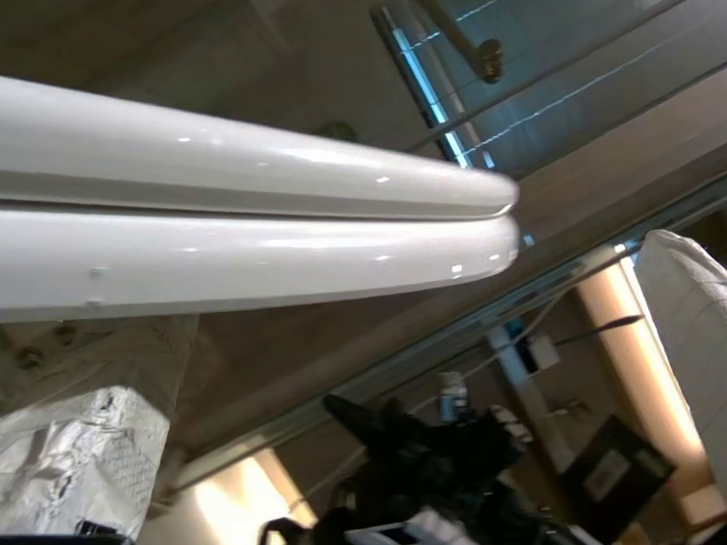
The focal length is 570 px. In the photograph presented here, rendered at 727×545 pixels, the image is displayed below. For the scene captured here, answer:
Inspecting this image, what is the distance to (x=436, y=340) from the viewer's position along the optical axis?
4.051ft

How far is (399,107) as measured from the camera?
1.548 metres

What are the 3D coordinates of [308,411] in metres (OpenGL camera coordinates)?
(-0.126, -0.328, -1.317)

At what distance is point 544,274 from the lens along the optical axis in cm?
114.5

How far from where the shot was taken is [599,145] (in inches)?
60.46

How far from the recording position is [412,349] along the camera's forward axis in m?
1.242

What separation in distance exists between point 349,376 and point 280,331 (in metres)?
0.410

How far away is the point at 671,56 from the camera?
151.8cm

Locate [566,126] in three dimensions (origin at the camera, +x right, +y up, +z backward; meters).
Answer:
(0.563, 0.403, -1.554)

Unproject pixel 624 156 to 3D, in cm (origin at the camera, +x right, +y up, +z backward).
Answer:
(71.5, 31.6, -153.1)

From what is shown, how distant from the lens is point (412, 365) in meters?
1.256

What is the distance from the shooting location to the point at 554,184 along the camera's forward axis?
1556 mm

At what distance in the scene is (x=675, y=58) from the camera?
1517 mm
